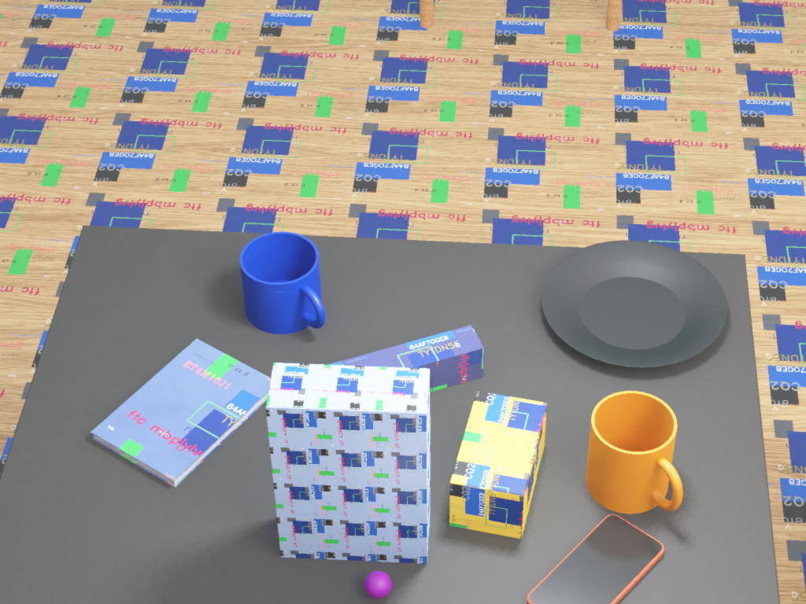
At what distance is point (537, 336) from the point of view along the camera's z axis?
74.57 inches

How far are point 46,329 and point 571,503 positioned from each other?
4.426 ft

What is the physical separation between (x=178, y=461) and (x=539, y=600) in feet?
1.338

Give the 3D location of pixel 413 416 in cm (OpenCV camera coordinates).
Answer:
(1.0, 10.4, 151.5)

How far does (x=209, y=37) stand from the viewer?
3423 millimetres

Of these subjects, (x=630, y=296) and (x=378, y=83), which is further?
(x=378, y=83)

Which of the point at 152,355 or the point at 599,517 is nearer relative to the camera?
the point at 599,517

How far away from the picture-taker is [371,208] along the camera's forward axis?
3027 mm

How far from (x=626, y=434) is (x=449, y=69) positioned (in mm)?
1701

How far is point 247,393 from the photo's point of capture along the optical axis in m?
1.820

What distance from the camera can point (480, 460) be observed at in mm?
1671

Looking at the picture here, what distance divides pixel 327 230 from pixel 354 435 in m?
1.472

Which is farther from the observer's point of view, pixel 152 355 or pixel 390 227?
pixel 390 227

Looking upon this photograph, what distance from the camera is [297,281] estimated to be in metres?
1.853

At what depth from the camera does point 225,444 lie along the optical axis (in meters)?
1.782

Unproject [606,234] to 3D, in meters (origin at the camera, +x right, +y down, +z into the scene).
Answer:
(0.360, -0.119, 2.968)

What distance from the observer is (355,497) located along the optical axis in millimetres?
1600
